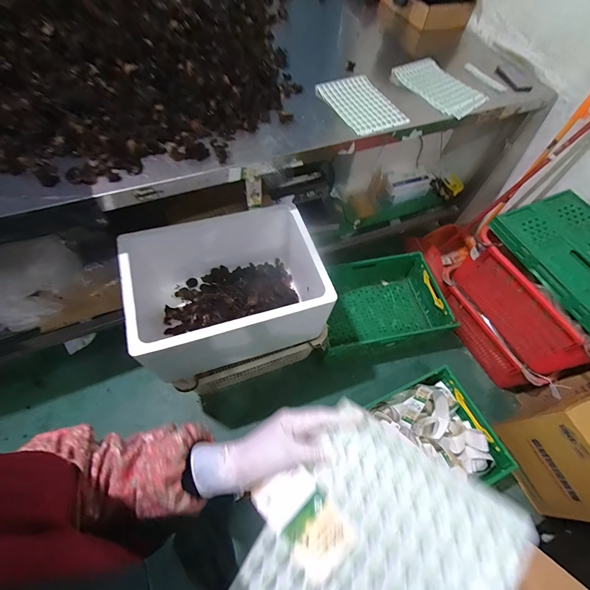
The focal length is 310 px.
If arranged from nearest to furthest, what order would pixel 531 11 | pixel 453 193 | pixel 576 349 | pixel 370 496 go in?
pixel 370 496, pixel 576 349, pixel 531 11, pixel 453 193

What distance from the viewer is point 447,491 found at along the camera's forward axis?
0.991 ft

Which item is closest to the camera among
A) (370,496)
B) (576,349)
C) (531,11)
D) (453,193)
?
(370,496)

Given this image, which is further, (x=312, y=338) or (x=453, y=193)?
(x=453, y=193)

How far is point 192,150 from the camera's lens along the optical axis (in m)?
0.836

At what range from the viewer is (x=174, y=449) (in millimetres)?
335

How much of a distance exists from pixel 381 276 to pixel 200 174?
3.420 feet

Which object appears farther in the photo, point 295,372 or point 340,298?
point 340,298

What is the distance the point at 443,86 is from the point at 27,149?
51.32 inches

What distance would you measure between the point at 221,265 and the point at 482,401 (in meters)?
1.288

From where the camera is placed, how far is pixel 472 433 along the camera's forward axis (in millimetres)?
1123

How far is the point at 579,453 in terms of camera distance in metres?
0.923

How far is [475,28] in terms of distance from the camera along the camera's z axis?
132.1cm

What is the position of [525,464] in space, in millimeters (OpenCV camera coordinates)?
(852, 628, 1133)

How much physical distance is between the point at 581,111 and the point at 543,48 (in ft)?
1.126

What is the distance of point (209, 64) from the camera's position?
869 mm

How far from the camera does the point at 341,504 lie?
0.319m

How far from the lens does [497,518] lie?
11.25 inches

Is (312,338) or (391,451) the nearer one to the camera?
(391,451)

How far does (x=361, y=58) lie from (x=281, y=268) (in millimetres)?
1204

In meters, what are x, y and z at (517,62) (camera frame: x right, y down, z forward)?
(0.875, -0.915, 1.205)

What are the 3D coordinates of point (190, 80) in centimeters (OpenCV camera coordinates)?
(-29.1, -59.7, 85.3)

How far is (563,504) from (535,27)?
67.71 inches
